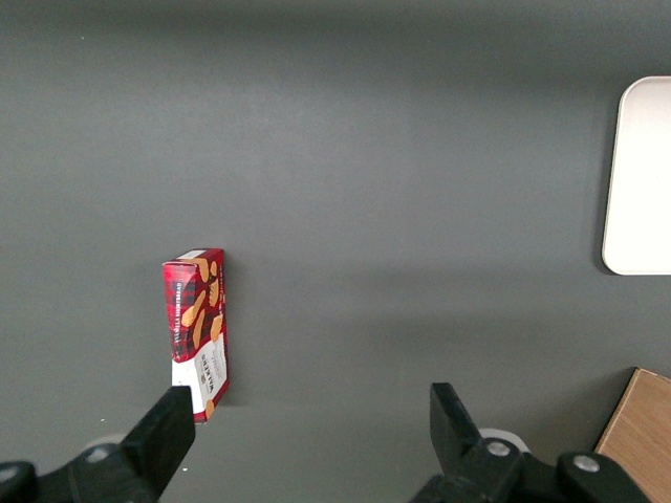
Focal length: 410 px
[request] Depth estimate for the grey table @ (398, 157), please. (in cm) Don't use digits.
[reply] Fifty-three centimetres.
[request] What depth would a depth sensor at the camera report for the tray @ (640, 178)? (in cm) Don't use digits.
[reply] Fifty-three centimetres.
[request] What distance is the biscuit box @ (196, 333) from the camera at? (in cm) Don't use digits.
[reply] Forty-seven centimetres.
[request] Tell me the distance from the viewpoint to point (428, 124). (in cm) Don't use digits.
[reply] Fifty-two centimetres.
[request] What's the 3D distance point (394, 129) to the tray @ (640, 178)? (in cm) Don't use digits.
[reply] Thirty-three centimetres.
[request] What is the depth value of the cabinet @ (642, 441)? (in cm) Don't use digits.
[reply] Fifty-three centimetres.
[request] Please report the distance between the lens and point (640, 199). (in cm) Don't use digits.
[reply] Fifty-four centimetres.
